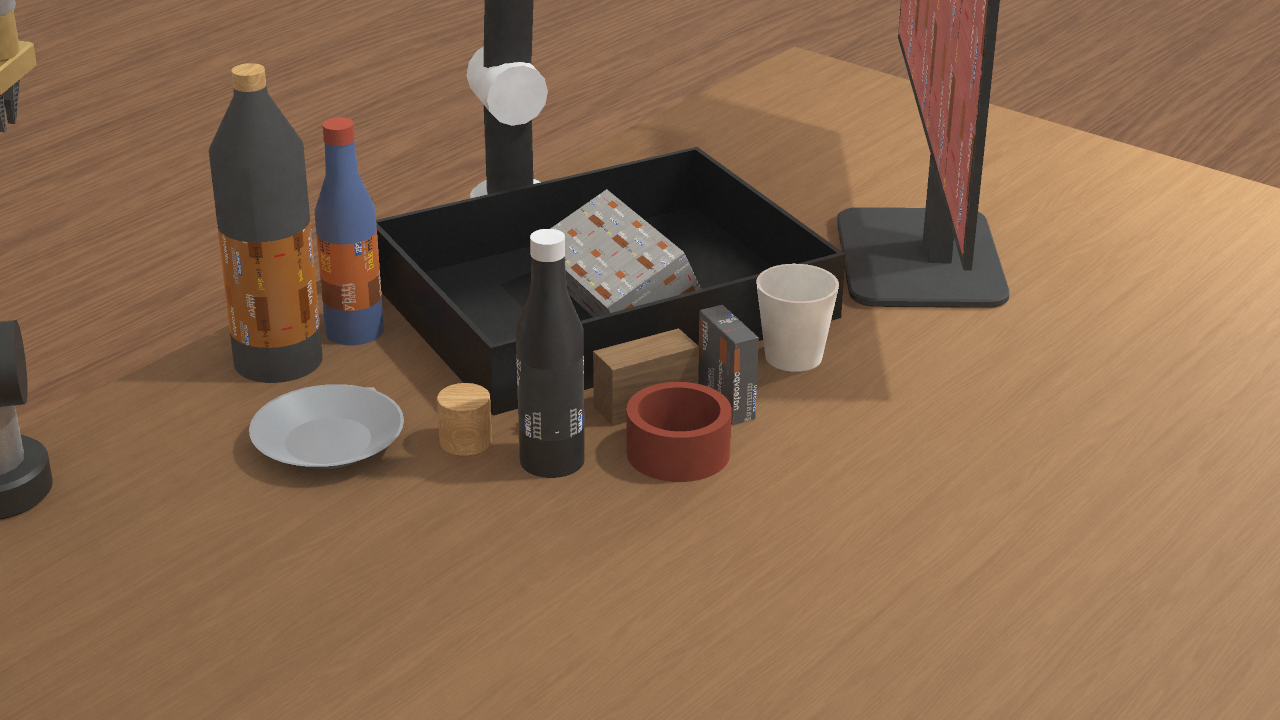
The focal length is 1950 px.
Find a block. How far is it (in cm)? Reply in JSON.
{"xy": [641, 370], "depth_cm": 183.8}
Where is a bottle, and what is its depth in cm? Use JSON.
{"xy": [550, 366], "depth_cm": 171.7}
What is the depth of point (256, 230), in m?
1.832
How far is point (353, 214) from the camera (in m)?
1.912
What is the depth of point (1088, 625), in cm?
159.7
